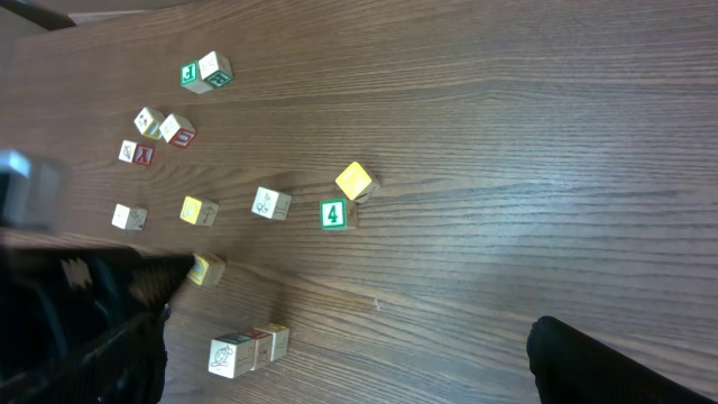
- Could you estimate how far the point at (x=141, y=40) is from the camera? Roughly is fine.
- approx. 59 centimeters
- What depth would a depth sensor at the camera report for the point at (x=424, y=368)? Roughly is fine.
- approx. 35 centimeters
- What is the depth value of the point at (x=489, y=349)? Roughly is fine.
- approx. 33 centimeters
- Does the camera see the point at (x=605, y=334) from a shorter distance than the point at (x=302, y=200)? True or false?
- true
